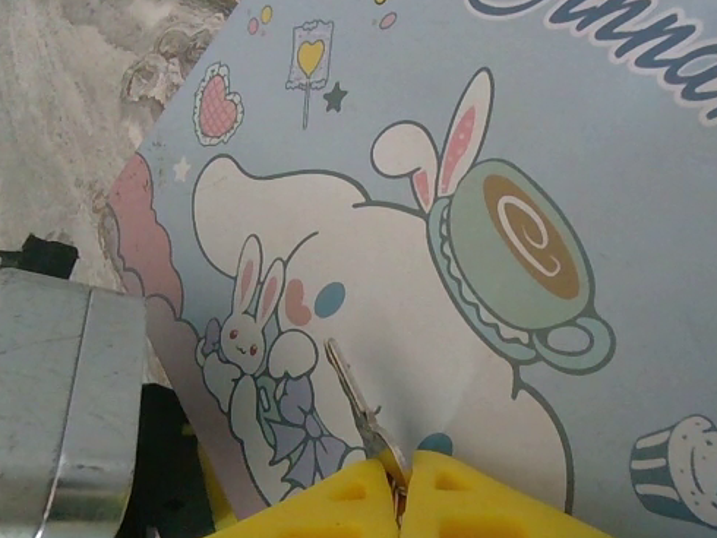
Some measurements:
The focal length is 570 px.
Operator: i need the depth for the spot at (590, 535)
I need it in m.
Robot: 0.065 m
Operator: At what distance from the camera does the spot at (368, 515) appear? I need it in m.
Robot: 0.072 m
Operator: If you measured from the camera, would the spot at (363, 480) or the spot at (196, 522) be closer?
Robot: The spot at (363, 480)
Operator: Tell me the distance from the viewpoint to the spot at (110, 107). I need it in m.
Robot: 0.295 m
